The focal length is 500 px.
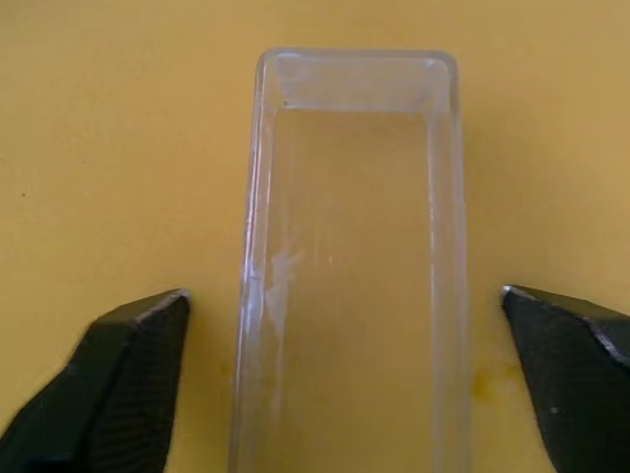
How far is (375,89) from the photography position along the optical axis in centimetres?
10.7

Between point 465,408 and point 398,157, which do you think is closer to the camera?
point 465,408

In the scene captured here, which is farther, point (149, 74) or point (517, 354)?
point (149, 74)

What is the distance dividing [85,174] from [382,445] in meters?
0.082

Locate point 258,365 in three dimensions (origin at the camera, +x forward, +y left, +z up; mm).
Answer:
(96, 11, -25)

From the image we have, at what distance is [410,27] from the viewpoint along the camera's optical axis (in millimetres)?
113

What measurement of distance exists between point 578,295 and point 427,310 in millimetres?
28

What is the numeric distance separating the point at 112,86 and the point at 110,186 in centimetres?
2.5

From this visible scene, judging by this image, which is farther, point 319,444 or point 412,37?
point 412,37

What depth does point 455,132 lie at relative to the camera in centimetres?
10.2

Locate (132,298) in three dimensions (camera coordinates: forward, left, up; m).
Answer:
(0.098, 0.036, -0.012)

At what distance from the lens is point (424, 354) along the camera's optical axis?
9.5cm

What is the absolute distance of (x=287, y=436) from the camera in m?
0.091

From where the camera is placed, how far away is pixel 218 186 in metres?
0.105

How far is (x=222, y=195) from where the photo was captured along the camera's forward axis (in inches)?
4.11

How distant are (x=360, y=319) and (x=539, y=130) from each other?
0.053 meters

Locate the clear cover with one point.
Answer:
[347, 303]

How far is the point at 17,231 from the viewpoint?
0.103 m
